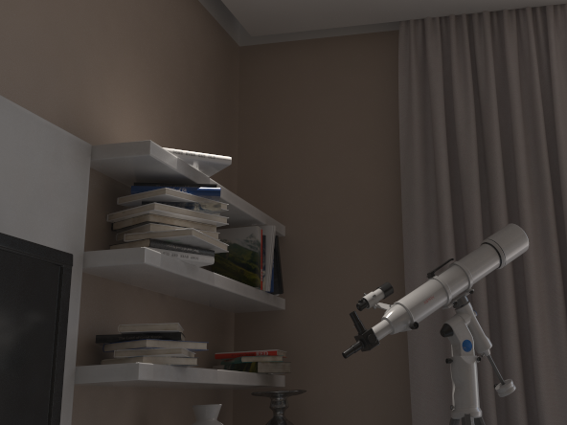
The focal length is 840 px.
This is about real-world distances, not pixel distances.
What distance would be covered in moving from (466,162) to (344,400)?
1134 mm

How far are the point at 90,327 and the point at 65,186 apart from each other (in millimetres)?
460

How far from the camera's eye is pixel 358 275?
374 cm

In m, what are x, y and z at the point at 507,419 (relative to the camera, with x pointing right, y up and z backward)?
(0.87, -0.82, -3.29)

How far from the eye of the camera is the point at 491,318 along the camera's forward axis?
344 cm

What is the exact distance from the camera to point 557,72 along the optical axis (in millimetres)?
3528

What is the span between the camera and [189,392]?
3379 millimetres

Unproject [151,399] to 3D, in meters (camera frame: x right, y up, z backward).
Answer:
(-0.44, -0.64, -3.09)

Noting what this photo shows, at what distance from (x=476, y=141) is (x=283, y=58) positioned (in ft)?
3.49

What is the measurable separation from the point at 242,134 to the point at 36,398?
83.2 inches

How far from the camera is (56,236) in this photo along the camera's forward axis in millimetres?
2501

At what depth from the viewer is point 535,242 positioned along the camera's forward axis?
11.1ft

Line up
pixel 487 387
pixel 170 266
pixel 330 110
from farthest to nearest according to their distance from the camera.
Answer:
pixel 330 110, pixel 487 387, pixel 170 266

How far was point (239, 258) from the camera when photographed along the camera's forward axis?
3.50 m

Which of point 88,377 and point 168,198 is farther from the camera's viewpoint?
point 168,198

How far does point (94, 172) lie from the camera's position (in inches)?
110

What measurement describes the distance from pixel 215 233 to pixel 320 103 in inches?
49.7

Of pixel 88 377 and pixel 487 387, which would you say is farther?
pixel 487 387

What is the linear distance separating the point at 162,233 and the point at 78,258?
0.27 m

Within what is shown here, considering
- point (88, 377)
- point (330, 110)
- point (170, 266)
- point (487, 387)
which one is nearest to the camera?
point (88, 377)

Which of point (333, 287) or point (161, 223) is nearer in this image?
point (161, 223)

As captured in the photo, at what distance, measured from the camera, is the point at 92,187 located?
279 cm

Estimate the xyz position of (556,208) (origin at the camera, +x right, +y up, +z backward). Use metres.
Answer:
(1.15, 0.01, -3.47)
